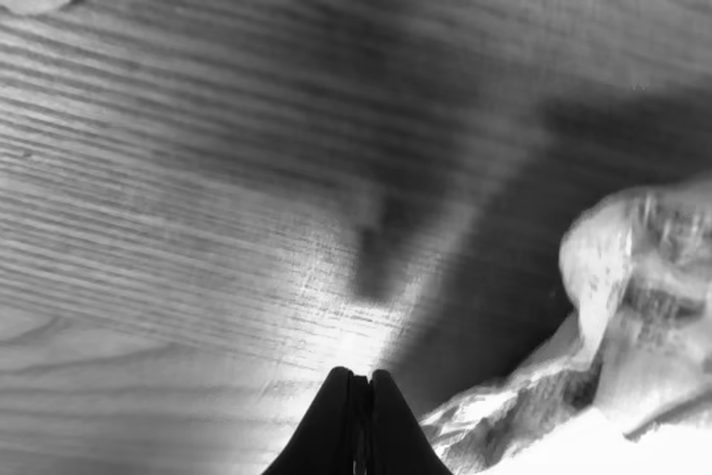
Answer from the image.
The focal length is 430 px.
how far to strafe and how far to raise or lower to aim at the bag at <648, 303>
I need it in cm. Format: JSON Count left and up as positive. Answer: {"left_cm": -5.4, "up_cm": 2.7}
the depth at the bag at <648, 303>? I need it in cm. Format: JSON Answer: {"estimate_cm": 7.8}
